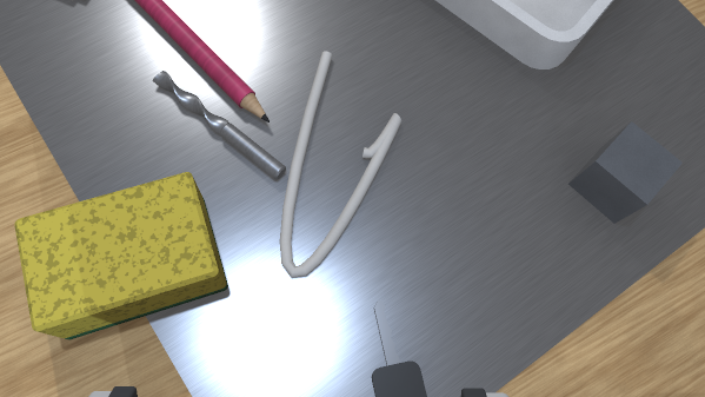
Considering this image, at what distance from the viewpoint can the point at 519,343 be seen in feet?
1.027

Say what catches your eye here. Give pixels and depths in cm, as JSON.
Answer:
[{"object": "marker", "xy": [198, 50], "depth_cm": 34.3}, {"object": "sponge", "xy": [118, 257], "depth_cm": 27.0}, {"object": "key", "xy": [397, 375], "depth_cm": 29.9}]

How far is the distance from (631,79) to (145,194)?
306 millimetres

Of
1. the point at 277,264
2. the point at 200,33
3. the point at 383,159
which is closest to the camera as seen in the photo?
the point at 277,264

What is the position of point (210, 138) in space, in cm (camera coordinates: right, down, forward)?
(-8.4, -3.5, 33.8)

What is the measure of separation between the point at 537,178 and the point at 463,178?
45mm

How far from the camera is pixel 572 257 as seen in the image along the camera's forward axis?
33.2 centimetres

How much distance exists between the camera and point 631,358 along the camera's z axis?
1.036ft

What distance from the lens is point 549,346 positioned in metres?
0.314

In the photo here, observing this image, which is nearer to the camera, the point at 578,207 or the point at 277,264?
the point at 277,264

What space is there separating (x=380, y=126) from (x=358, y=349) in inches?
5.18

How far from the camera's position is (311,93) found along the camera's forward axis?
34.7 cm

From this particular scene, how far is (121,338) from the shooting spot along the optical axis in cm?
29.8

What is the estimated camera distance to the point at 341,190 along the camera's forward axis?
33.4cm

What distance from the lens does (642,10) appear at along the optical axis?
15.53 inches

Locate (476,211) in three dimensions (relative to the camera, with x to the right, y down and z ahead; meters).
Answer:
(0.072, 0.008, 0.336)

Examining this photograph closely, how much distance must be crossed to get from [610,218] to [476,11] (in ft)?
0.495

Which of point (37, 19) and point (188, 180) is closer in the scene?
point (188, 180)
